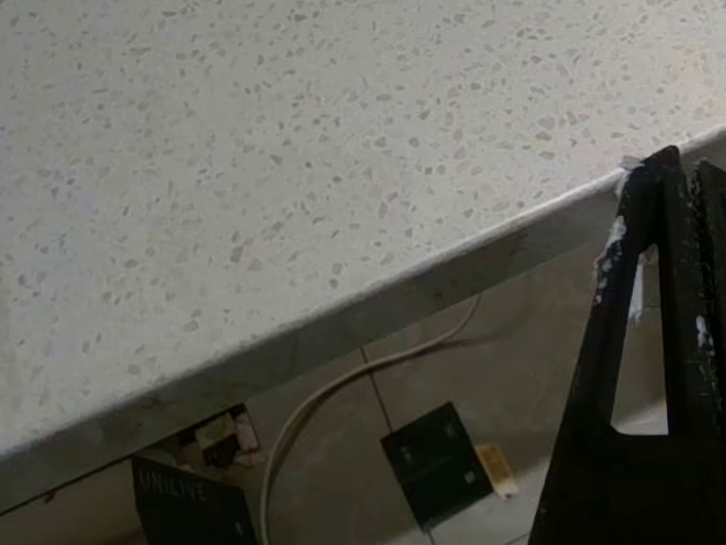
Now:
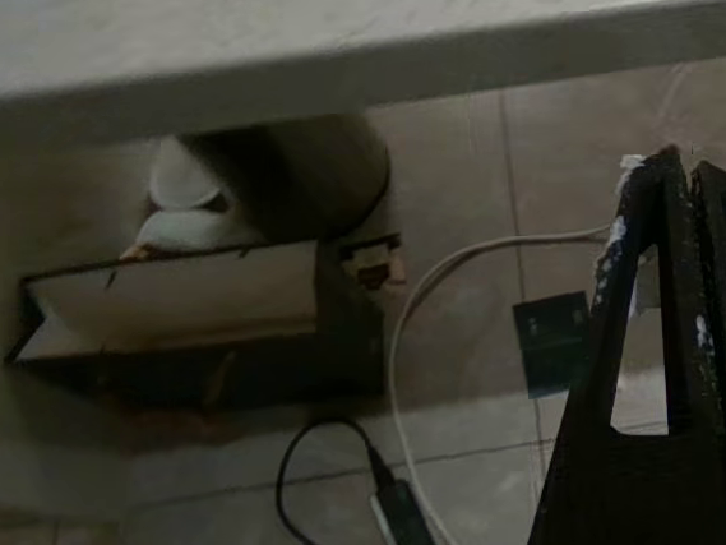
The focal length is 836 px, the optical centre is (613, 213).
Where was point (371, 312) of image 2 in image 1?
[229, 492]
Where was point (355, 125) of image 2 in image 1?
hidden
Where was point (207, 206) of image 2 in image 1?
hidden
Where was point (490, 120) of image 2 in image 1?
hidden
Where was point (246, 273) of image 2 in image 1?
[59, 518]
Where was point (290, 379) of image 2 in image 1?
out of view
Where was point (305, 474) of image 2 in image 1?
out of view
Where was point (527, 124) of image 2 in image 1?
hidden
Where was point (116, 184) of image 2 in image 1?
out of view
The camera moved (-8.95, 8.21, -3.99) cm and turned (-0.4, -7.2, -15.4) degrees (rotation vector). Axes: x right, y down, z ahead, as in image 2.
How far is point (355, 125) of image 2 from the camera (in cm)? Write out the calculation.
Same point in image 1: hidden, so can't triangulate
Estimated depth ≈ 113.2 cm
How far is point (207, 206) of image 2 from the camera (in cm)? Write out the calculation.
Same point in image 1: hidden, so can't triangulate
Estimated depth ≈ 115.2 cm
